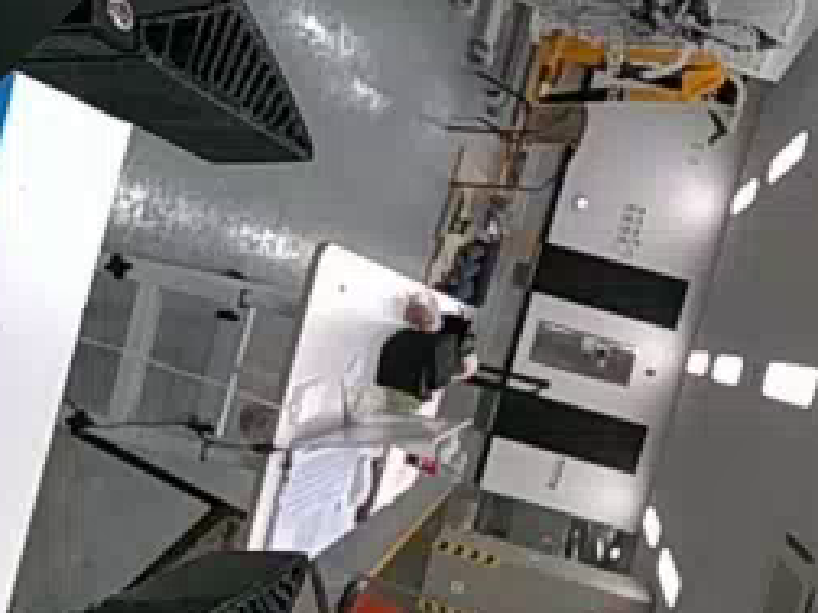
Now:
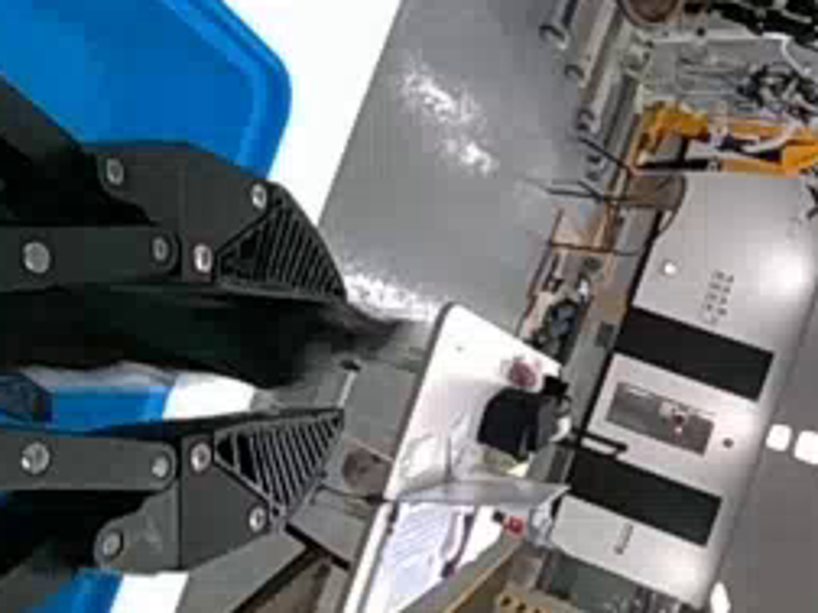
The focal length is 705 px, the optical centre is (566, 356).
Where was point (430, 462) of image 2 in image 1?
[322, 406]
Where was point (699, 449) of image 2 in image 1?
[623, 380]
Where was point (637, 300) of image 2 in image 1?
[551, 237]
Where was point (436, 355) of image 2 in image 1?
[315, 296]
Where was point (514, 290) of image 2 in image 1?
[420, 233]
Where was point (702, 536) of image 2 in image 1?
[632, 465]
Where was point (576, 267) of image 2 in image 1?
[482, 206]
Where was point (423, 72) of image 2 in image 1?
[291, 2]
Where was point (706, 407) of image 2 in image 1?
[627, 339]
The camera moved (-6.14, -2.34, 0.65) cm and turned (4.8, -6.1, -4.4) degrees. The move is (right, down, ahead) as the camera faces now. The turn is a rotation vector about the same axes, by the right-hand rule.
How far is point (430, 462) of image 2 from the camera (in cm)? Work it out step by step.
Same point in image 1: (322, 406)
Lens distortion: small
Corrected for the turn = (322, 406) rotated by (-4.8, 6.1, 4.4) degrees = (396, 448)
Shift in x = 396 − 430 = -34 px
Pixels from centre = 396 − 566 = -170 px
Depth = (focal length × move right − pixels from centre × move ahead) ÷ shift = (705 × (-6.14) − (-170) × 0.65) ÷ (-34) = (-4328.7 − (-110.5)) ÷ (-34) = -4218.2 ÷ (-34) = 124.1 cm
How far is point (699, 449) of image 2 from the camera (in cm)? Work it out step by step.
Same point in image 1: (623, 380)
Lens distortion: small
Corrected for the turn = (623, 380) rotated by (-4.8, 6.1, 4.4) degrees = (696, 448)
Shift in x = 696 − 699 = -3 px, too small to triangulate
Depth ≈ 935.7 cm
